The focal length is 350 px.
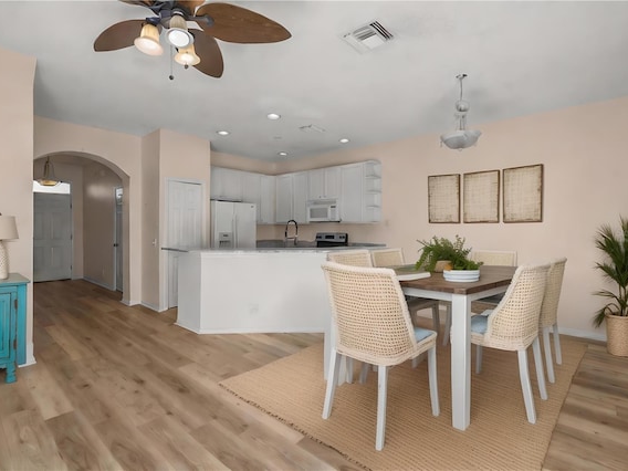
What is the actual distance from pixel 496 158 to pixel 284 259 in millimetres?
2826

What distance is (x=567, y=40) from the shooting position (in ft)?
8.13

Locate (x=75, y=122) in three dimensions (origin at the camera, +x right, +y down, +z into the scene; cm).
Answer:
(-304, -144, 436)

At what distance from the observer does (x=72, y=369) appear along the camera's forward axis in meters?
2.79

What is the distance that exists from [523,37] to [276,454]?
3.03 meters

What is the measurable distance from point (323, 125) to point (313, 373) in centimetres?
301

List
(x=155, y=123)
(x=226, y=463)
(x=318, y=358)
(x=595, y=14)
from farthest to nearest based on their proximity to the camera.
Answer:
(x=155, y=123) → (x=318, y=358) → (x=595, y=14) → (x=226, y=463)

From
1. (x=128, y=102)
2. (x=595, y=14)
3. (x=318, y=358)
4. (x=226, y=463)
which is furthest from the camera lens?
(x=128, y=102)

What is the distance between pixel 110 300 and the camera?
5459mm

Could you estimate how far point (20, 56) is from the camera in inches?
106

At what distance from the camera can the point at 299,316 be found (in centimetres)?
396

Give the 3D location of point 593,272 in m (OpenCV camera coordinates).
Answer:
(2.91, 0.39, 3.75)

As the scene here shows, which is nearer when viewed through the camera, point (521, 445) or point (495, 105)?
point (521, 445)

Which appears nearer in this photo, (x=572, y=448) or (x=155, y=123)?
(x=572, y=448)

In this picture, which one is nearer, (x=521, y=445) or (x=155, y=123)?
(x=521, y=445)

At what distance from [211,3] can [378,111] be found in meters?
2.55

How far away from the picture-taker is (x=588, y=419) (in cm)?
219

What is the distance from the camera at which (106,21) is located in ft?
7.38

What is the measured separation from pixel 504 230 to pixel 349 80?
2631 millimetres

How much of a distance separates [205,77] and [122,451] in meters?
2.84

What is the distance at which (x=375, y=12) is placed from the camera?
2158mm

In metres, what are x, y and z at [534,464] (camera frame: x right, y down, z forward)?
(1.09, 1.13, 1.77)

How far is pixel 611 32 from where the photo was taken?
239cm
